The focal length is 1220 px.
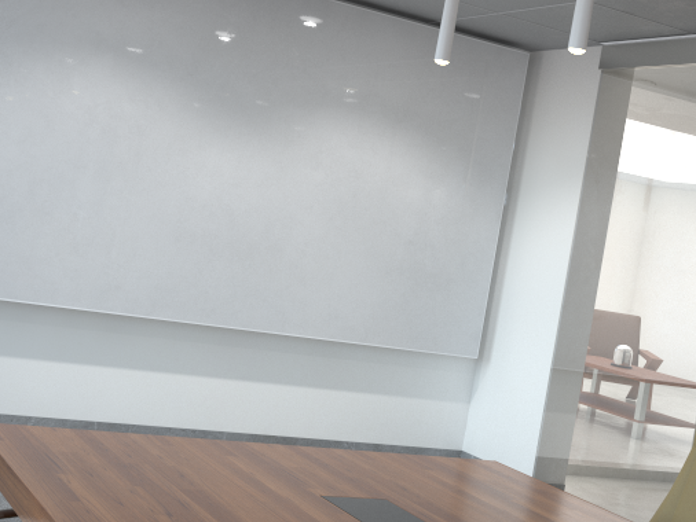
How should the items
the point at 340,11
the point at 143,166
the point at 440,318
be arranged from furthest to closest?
the point at 440,318 > the point at 340,11 > the point at 143,166

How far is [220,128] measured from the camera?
28.0 feet

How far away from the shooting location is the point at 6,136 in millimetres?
7887

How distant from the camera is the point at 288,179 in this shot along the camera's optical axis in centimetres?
880

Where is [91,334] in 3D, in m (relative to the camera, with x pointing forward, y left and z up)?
(8.48, 1.76, -0.50)

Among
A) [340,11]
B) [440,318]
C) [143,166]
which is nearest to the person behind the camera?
[143,166]

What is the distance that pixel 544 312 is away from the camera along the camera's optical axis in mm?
9240

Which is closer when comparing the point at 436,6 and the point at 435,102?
the point at 436,6

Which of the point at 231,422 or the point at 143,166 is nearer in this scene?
the point at 143,166

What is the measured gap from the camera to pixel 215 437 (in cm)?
897

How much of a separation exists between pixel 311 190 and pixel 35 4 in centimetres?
233

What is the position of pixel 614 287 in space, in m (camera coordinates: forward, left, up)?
(8.52, -1.86, -0.19)

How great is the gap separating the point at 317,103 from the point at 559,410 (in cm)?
284

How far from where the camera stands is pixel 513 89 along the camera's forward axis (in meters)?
9.60

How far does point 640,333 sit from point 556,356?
91 centimetres

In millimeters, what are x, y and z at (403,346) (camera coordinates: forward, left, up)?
(9373, -428, -656)

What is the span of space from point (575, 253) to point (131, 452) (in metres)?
5.21

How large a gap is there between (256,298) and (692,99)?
333 cm

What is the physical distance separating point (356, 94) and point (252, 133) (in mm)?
883

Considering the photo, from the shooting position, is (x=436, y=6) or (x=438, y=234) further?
(x=438, y=234)

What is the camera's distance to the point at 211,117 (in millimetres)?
8490

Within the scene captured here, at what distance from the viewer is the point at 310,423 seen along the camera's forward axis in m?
9.31

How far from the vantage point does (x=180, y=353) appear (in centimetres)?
879
